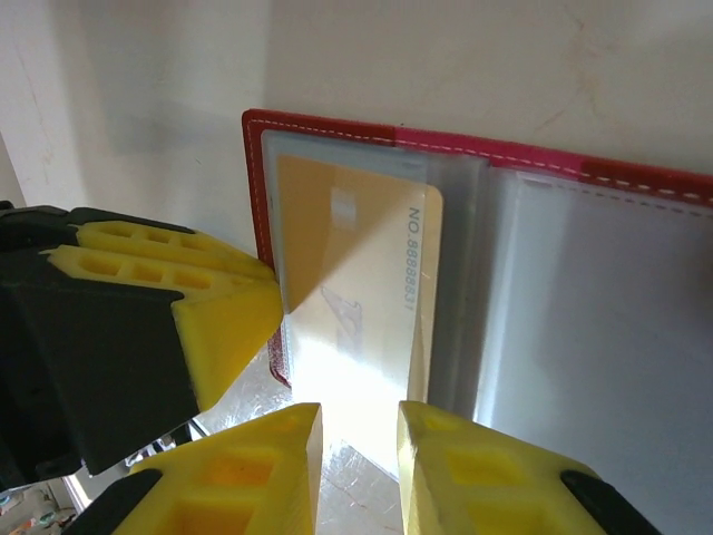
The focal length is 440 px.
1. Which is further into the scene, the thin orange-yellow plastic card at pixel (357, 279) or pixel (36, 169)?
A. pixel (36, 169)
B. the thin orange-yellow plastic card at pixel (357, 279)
A
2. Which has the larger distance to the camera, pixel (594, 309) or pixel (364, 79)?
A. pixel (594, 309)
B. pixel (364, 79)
B
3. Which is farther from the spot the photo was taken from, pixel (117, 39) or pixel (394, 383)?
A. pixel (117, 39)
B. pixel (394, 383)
A
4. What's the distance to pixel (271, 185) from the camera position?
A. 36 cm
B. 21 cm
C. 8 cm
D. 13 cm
D
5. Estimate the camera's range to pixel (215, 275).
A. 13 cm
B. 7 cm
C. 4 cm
A
